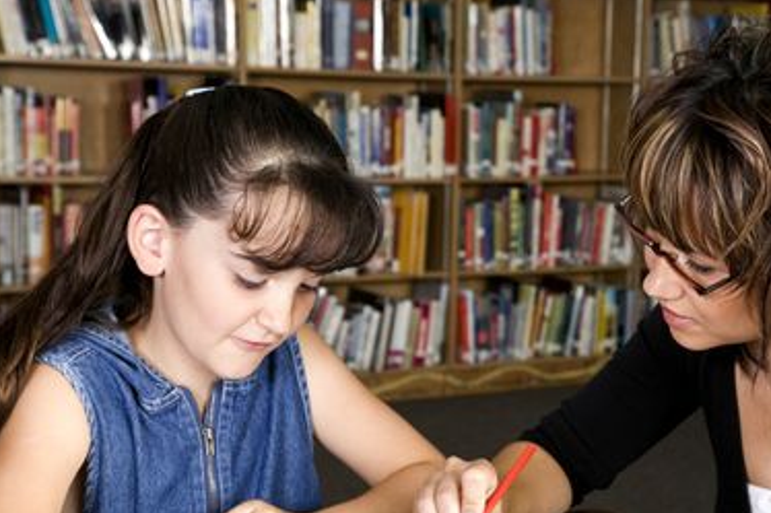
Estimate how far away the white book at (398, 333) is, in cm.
505.9
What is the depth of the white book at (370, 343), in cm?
498.8
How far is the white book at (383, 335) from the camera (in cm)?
502.3
